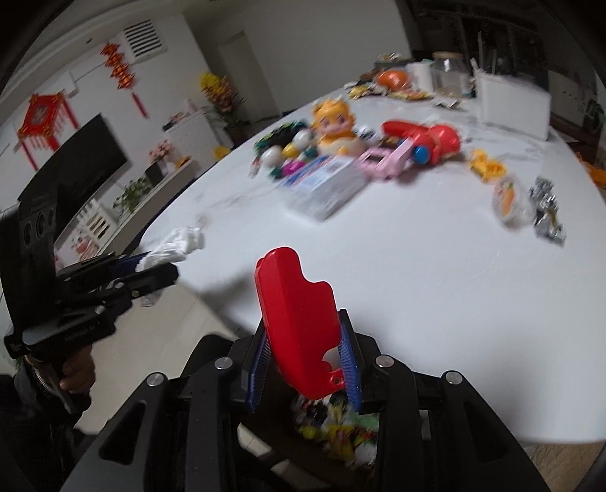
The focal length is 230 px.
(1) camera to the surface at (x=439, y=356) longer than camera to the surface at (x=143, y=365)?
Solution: no
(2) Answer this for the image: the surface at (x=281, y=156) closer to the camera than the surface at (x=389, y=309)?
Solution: no
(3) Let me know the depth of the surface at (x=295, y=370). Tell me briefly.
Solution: Looks like 90 millimetres.
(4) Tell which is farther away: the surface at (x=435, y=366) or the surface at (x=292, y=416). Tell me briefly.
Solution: That would be the surface at (x=292, y=416).
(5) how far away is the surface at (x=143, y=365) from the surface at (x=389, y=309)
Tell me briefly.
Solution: About 1547 millimetres, straight-line.
